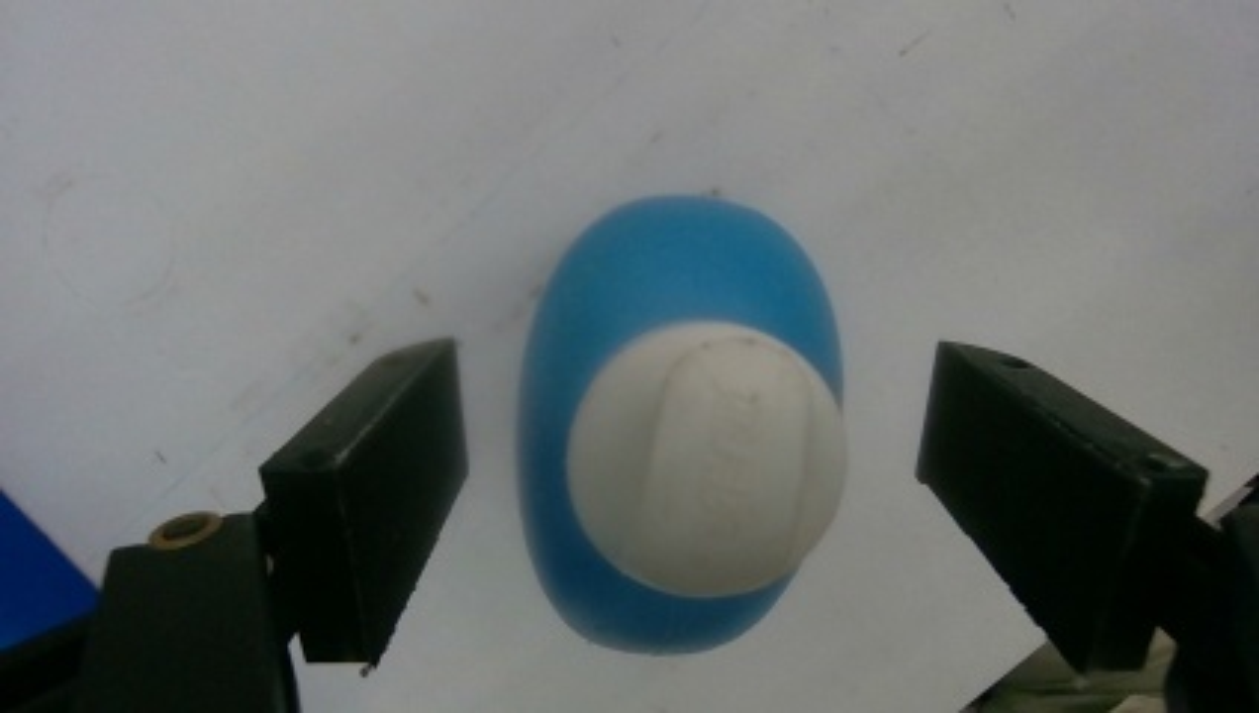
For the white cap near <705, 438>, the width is 3 cm.
